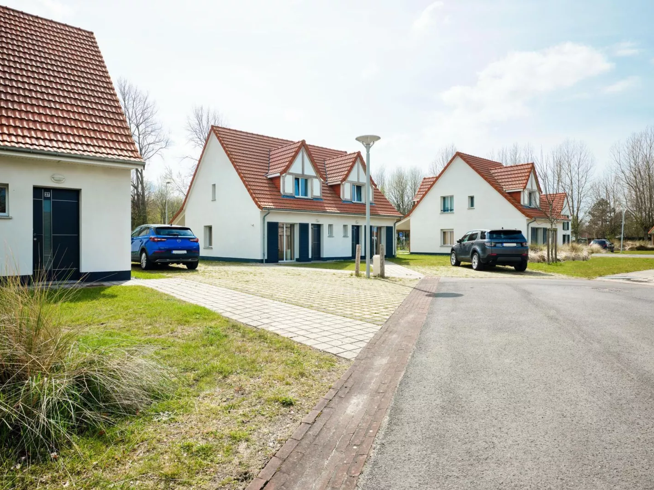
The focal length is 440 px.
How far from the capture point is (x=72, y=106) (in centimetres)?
1256

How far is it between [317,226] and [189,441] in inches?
966

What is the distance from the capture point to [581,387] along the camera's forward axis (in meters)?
4.48

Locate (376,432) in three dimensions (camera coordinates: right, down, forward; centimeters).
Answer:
(39, 148, 349)

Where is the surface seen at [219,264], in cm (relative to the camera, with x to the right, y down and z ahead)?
(-566, 100, 2299)

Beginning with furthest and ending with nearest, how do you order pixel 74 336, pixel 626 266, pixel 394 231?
pixel 394 231 > pixel 626 266 > pixel 74 336

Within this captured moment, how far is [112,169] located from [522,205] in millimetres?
31799

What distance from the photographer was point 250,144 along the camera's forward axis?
28311 mm

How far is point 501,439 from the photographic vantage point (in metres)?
3.35

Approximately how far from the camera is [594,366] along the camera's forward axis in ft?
17.0

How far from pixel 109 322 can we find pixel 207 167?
23.6 metres

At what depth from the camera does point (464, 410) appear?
12.8ft

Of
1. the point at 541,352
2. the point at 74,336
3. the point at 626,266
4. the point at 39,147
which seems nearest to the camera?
the point at 74,336

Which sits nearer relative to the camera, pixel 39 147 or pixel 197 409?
pixel 197 409

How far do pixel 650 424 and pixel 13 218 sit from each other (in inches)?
511

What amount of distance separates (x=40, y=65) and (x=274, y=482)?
14.9 meters

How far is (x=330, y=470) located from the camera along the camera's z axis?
2927mm

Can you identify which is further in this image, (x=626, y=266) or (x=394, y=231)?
(x=394, y=231)

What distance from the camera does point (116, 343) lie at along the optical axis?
14.5 ft

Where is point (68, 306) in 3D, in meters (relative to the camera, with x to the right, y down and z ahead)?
(-4.57, 1.09, 7.63)

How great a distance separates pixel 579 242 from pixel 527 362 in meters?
56.1

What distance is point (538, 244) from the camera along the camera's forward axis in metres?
36.1

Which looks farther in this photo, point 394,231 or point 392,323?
point 394,231
